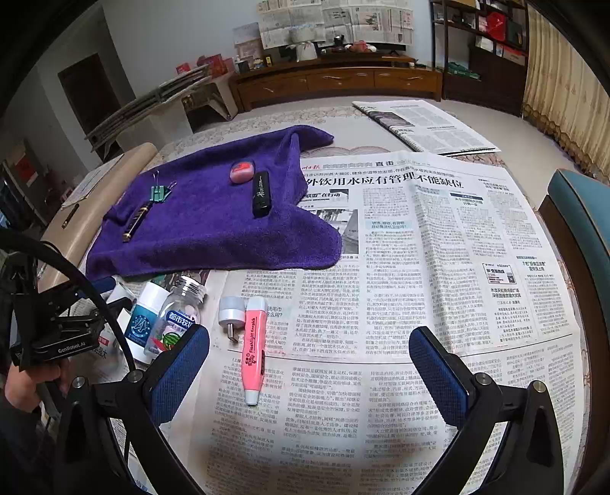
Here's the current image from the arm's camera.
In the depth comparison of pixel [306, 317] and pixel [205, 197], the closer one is pixel [306, 317].
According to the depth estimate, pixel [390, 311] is 18 centimetres from the camera.
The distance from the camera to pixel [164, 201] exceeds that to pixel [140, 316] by 15 centimetres.
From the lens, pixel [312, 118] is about 42 centimetres away.
